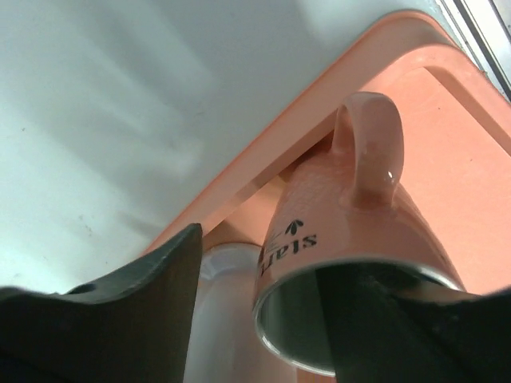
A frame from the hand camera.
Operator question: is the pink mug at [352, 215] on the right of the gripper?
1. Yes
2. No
1
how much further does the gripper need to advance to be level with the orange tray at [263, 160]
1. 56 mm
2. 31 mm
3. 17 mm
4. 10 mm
2
